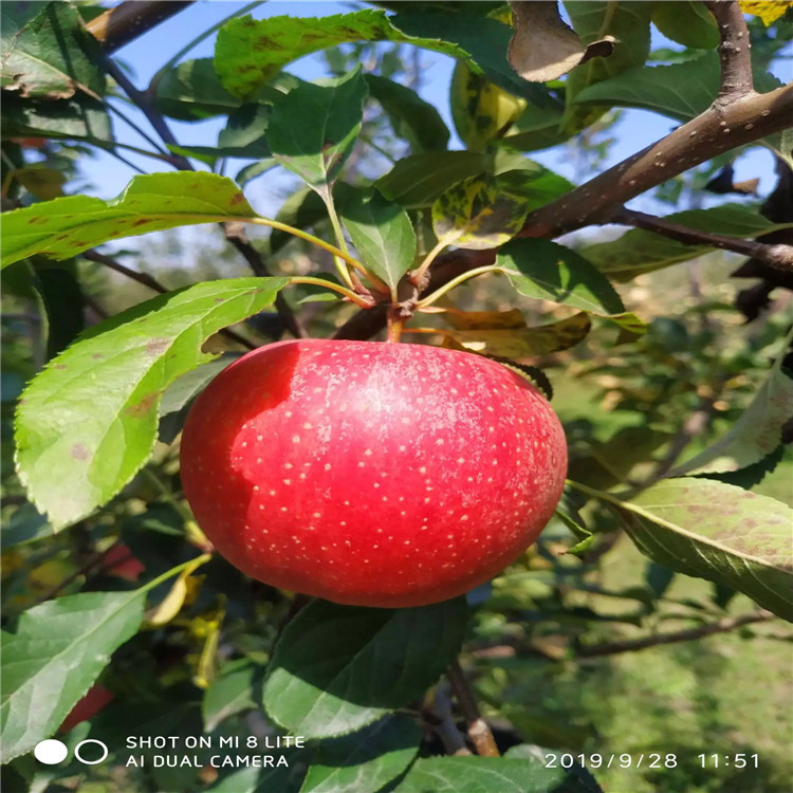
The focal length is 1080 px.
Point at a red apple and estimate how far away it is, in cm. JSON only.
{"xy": [372, 469], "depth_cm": 22.0}
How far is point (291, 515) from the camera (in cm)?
22.4
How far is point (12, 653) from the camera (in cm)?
27.2
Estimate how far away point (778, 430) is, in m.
0.258
